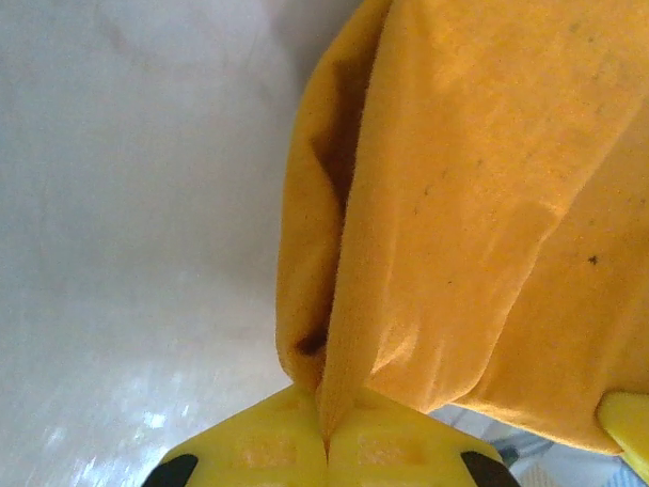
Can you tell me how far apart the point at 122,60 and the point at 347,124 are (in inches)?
1.82

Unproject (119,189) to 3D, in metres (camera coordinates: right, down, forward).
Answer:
(-0.040, -0.011, 0.082)

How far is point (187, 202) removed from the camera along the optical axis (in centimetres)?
9.1

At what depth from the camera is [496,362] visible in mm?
179

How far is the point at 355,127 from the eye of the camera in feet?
0.314

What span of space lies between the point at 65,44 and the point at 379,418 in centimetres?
8.0

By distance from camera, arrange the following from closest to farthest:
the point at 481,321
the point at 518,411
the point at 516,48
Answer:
the point at 516,48, the point at 481,321, the point at 518,411

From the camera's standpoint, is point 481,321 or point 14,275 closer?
point 14,275

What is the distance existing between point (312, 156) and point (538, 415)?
16.4 cm

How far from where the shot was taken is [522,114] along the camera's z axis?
0.120 meters

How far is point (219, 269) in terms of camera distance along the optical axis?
0.106 m

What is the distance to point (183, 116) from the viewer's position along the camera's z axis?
3.17 inches

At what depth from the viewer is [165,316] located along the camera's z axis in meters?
0.105

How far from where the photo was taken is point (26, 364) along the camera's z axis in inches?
3.62

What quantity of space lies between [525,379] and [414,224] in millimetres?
113

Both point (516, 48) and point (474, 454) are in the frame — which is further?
point (516, 48)

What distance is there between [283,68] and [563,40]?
0.080m

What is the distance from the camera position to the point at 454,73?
4.01 inches

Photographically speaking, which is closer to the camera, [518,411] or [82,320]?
[82,320]

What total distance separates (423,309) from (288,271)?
2.21 inches

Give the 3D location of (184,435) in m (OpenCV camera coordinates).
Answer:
(-0.046, 0.063, 0.137)

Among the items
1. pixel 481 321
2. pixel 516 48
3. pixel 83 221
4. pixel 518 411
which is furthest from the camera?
pixel 518 411

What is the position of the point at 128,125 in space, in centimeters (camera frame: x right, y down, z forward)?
(-3.6, -2.2, 7.6)
